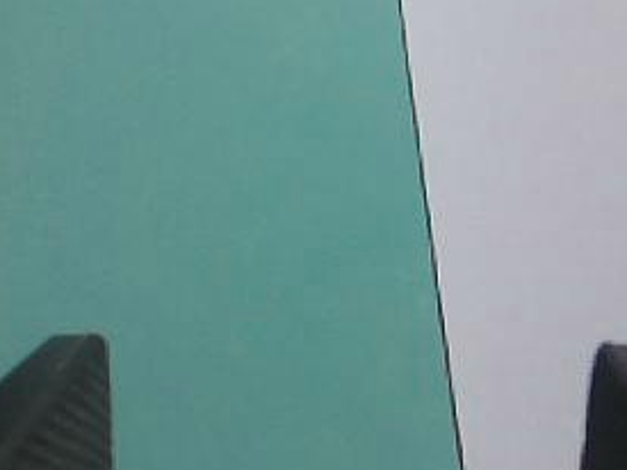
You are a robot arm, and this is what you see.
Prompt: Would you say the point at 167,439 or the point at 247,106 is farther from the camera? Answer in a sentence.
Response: As for the point at 167,439 and the point at 247,106, the farther away is the point at 247,106.

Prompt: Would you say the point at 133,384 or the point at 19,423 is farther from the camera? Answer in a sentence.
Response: As for the point at 133,384 and the point at 19,423, the farther away is the point at 133,384.

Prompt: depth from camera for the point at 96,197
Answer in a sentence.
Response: In camera coordinates, the point at 96,197 has a depth of 54.6 cm.

